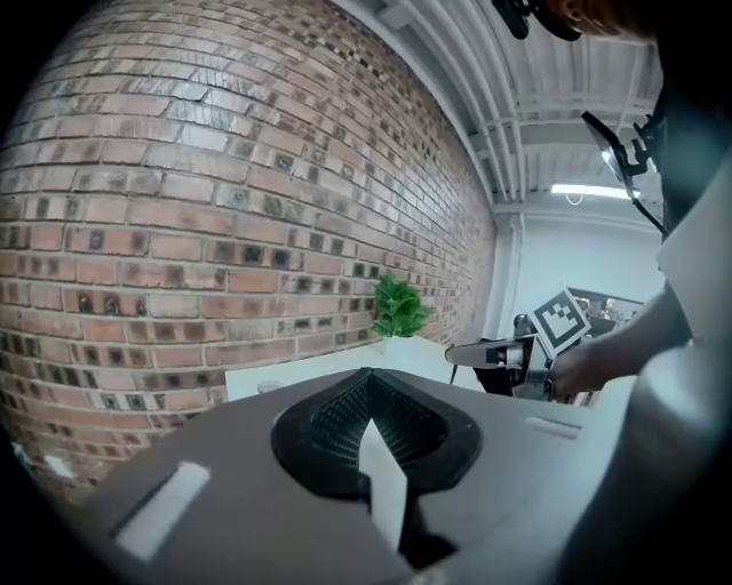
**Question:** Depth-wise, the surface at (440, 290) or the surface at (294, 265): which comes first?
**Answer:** The surface at (294, 265), by the look of it.

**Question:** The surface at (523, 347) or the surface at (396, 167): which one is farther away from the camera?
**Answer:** Looks like the surface at (396, 167).

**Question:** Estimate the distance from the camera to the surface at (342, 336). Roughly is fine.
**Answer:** About 57 cm.

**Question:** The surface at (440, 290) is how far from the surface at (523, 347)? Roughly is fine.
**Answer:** That's roughly 97 cm.

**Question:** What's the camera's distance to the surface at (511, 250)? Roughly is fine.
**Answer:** 254 cm, roughly.

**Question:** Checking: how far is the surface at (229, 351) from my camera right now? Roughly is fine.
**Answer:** It's 33 cm away.

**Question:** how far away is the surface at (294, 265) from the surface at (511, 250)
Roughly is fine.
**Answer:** About 351 cm.

